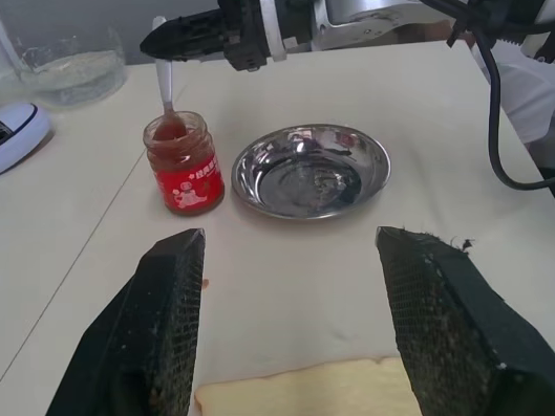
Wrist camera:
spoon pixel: (165, 87)
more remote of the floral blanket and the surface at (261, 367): No floral blanket in view
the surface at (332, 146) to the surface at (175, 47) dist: 17.5 centimetres
